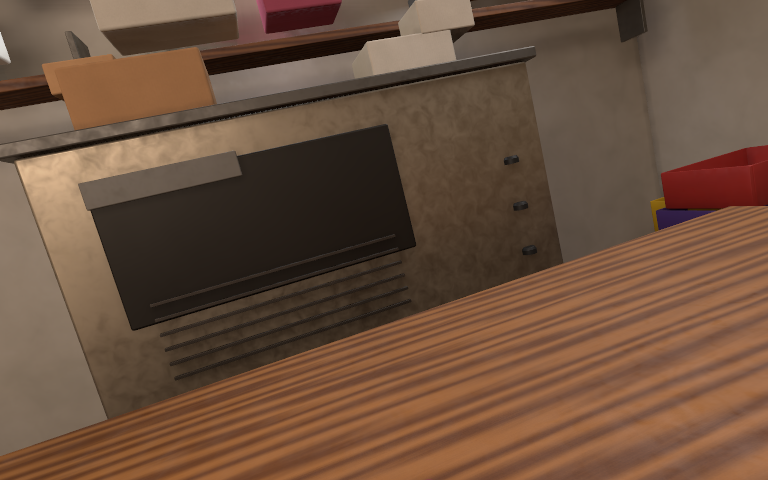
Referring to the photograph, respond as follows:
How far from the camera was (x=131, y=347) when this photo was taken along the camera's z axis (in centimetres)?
163.2

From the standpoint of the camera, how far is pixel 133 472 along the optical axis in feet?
2.542

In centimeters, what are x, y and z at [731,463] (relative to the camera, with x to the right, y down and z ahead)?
(39.0, 25.1, 48.4)

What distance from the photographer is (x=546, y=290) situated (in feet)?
3.846

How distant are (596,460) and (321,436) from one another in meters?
0.429

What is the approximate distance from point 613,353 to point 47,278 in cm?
295.5

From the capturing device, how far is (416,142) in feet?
6.210

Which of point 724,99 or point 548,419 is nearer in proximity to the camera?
point 548,419

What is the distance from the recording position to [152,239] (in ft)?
5.298

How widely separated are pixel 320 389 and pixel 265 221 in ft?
3.147

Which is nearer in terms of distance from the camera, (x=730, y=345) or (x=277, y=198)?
(x=730, y=345)

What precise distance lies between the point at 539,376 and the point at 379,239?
115.8 cm

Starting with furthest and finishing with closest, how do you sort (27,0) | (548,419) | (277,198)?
(27,0) → (277,198) → (548,419)

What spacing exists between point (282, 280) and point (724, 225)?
5.094ft

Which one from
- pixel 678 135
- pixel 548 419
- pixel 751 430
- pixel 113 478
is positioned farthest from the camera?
pixel 678 135

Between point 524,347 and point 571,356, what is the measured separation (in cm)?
10.1

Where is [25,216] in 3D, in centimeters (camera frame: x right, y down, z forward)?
(-205.5, -13.5, 247.1)

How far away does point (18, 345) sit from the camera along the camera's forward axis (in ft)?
8.220

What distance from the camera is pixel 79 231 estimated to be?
61.32 inches

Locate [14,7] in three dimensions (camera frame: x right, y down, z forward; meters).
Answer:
(-2.048, -1.289, 2.389)

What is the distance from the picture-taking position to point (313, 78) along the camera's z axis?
9.409ft

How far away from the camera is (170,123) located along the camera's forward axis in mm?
1589
